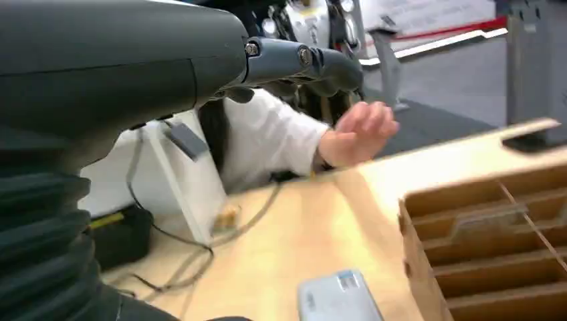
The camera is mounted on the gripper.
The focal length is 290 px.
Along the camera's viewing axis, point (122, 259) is 53.7 cm out.
